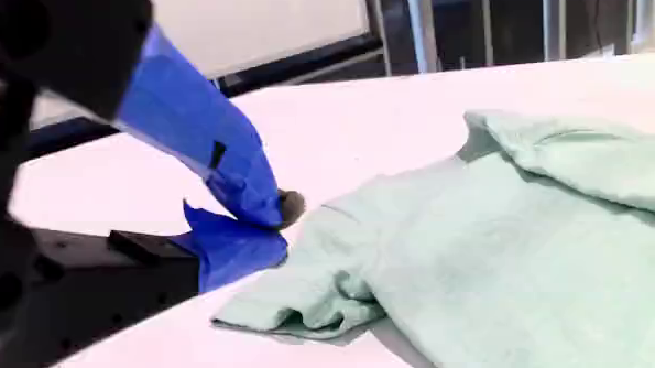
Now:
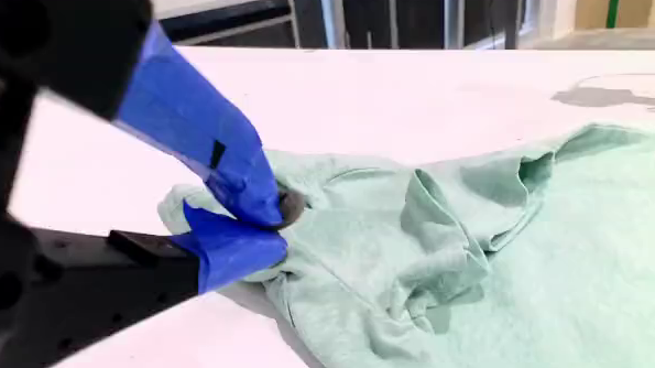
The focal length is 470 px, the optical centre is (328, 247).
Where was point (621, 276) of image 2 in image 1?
out of view
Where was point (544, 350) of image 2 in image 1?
out of view
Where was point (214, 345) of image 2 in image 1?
out of view
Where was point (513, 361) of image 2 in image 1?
out of view
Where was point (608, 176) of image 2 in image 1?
out of view
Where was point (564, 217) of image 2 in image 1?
out of view
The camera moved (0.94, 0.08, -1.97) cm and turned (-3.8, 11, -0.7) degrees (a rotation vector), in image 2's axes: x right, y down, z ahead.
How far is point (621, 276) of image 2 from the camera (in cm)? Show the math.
Match in image 1: out of view, so can't triangulate
Depth by eye: about 15.2 cm
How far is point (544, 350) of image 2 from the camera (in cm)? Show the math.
Match in image 1: out of view, so can't triangulate
Depth by eye: about 13.0 cm
